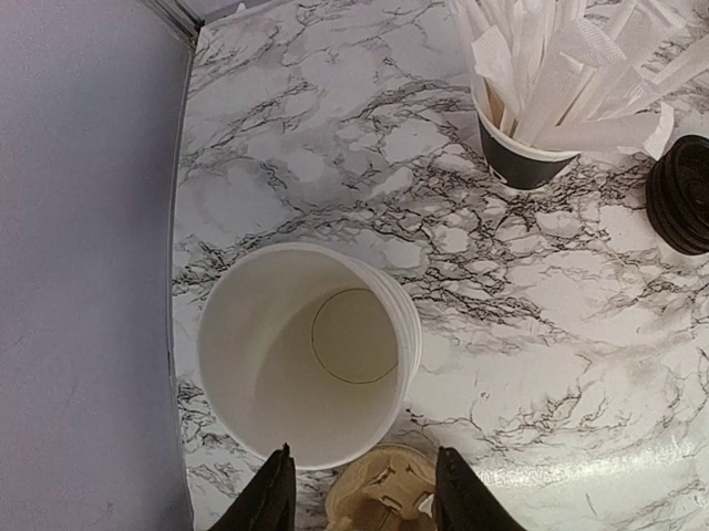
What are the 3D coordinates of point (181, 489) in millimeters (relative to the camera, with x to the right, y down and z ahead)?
(-219, 263, 367)

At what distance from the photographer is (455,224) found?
0.302m

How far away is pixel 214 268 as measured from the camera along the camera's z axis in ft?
1.179

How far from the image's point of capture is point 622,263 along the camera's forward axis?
26.2 cm

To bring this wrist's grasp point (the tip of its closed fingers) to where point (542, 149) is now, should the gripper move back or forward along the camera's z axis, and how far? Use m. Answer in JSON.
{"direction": "forward", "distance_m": 0.087}

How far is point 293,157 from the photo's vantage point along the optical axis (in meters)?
0.347

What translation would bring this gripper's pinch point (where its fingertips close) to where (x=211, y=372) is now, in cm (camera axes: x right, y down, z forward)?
(-6.2, -1.3, 4.8)

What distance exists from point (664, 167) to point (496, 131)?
6.25 inches

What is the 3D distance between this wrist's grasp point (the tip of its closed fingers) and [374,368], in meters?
0.137

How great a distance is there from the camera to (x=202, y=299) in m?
0.360

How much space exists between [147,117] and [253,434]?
42.8cm

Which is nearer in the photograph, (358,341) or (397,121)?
(358,341)

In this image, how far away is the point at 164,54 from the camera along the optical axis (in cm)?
41.2

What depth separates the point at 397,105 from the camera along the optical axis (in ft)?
1.068

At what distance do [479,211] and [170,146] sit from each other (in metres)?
0.385

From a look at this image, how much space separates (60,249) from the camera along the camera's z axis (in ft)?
0.912

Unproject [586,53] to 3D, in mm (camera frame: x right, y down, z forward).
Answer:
(60, -58, 75)

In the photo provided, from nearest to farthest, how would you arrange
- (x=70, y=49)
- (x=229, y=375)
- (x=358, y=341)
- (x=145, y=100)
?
(x=229, y=375) → (x=358, y=341) → (x=70, y=49) → (x=145, y=100)

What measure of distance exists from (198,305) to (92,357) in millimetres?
129

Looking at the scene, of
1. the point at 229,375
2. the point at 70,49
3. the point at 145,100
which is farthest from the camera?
the point at 145,100

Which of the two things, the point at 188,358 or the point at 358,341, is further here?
the point at 188,358

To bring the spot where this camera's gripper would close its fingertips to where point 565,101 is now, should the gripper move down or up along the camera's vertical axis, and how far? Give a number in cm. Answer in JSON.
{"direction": "up", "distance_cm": 11.3}

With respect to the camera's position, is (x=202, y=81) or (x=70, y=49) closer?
(x=70, y=49)

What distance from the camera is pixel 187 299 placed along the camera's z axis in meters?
0.366

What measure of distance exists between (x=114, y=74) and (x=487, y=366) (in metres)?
0.506

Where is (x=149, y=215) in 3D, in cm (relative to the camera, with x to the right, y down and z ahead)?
(-25.0, -6.8, 38.9)

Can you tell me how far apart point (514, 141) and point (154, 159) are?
0.406 metres
